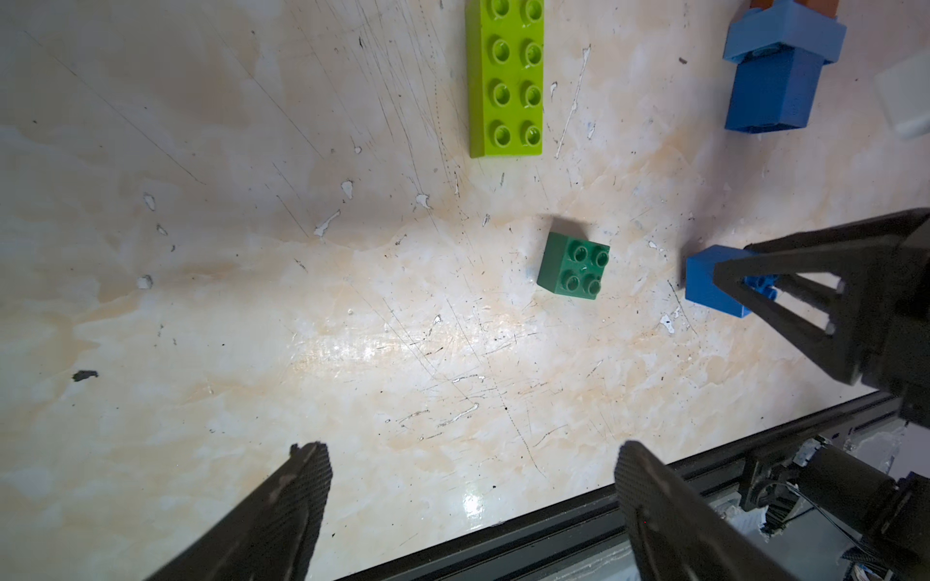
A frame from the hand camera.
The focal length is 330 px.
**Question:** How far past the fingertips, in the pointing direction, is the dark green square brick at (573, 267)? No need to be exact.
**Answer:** ~11 centimetres

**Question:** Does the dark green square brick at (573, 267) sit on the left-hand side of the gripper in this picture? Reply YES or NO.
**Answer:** NO

